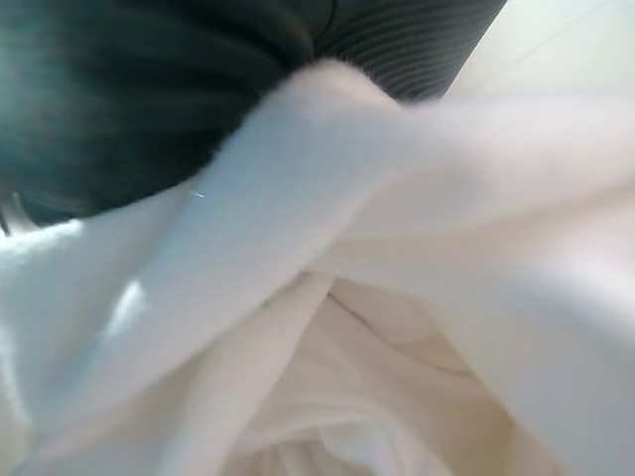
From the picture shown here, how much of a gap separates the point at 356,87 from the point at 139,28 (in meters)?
0.04

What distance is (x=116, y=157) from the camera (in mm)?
52

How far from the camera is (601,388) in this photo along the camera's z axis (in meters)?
0.07

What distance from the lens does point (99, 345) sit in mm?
55

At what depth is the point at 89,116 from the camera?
0.05 metres

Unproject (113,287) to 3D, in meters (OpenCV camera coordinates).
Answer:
(-0.035, 0.006, 0.058)

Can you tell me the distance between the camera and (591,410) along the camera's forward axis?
6.7cm

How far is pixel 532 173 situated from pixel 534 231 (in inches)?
0.53

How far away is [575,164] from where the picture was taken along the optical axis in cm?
6.9

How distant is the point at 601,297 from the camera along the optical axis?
6.5 centimetres

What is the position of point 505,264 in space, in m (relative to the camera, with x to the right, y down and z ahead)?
(0.045, 0.002, 0.069)

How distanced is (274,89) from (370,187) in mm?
26

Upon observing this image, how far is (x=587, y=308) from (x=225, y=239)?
75 millimetres

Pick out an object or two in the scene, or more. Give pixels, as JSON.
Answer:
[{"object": "white cloth", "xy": [377, 327]}]

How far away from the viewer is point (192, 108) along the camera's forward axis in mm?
49
